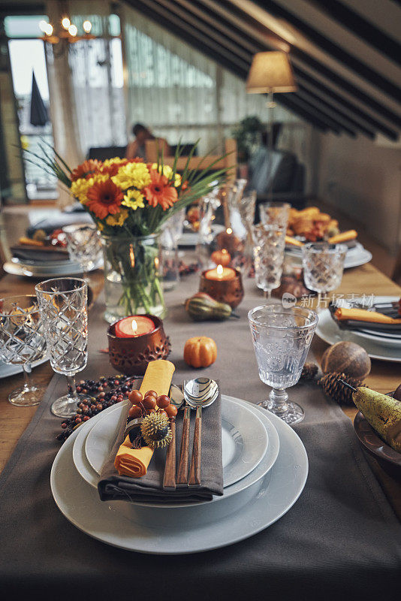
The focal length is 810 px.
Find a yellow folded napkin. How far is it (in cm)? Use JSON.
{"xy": [144, 454], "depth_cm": 101.3}
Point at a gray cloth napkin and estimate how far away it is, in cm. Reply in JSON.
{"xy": [158, 463], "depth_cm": 102.6}
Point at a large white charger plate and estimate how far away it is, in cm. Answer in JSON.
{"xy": [185, 519], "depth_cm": 98.7}
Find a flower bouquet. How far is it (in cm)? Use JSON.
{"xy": [131, 219], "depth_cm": 158.1}
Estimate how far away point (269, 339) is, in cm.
117.9
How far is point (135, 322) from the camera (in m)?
1.395
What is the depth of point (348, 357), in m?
1.299
